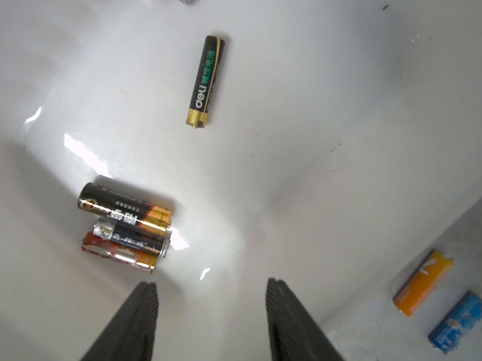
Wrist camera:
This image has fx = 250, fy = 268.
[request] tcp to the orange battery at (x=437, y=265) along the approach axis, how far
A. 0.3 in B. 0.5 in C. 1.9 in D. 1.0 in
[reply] C
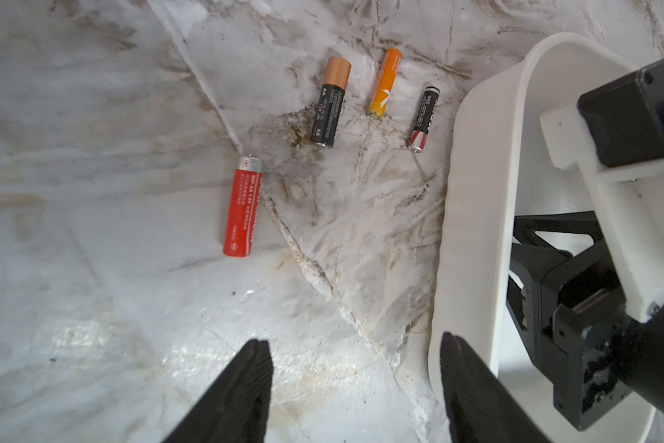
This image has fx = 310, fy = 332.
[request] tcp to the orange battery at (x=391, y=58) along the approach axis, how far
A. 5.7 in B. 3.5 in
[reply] A
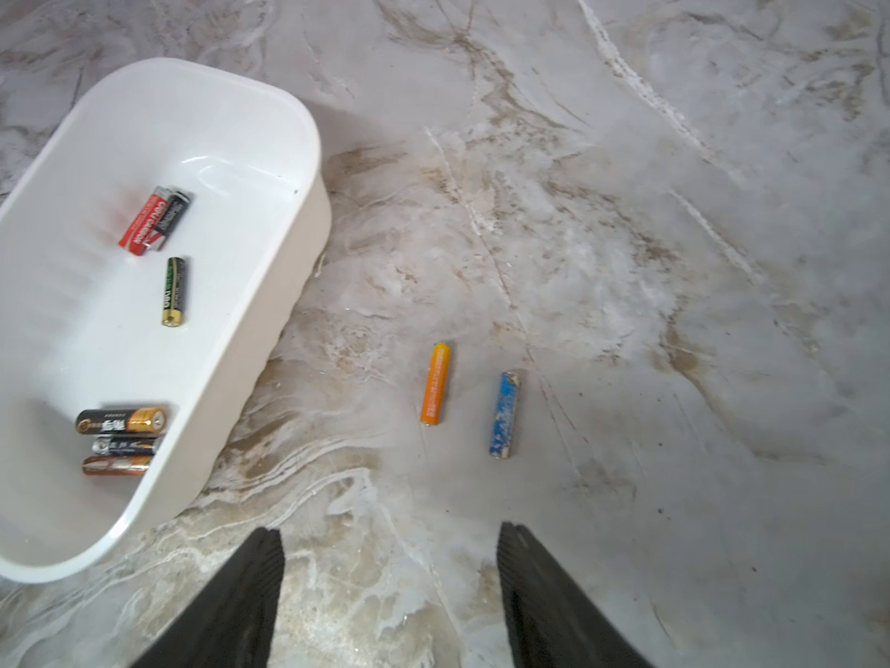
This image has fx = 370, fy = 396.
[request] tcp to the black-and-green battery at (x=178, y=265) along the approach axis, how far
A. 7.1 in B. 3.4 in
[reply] A
